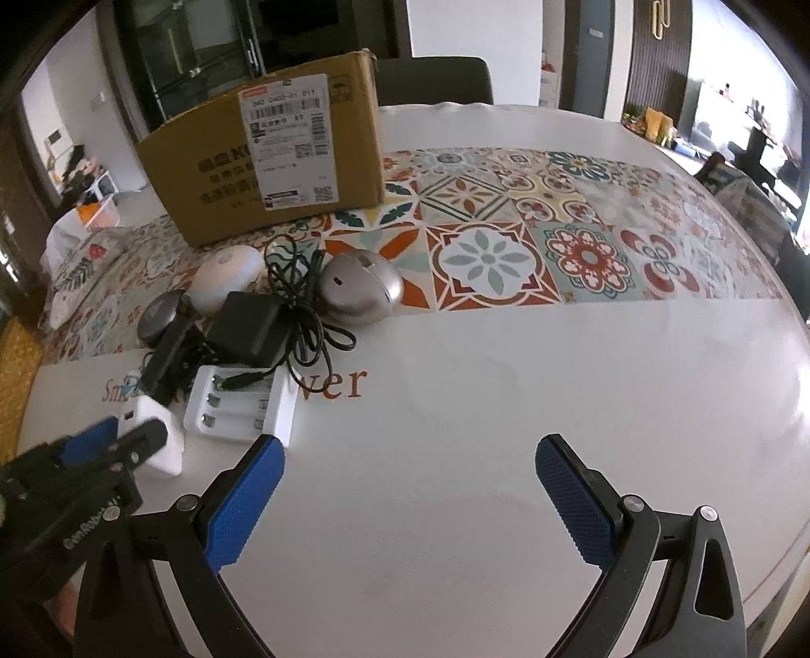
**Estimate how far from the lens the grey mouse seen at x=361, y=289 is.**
approx. 18.5 cm

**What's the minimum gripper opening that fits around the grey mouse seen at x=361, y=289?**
approx. 4.9 cm

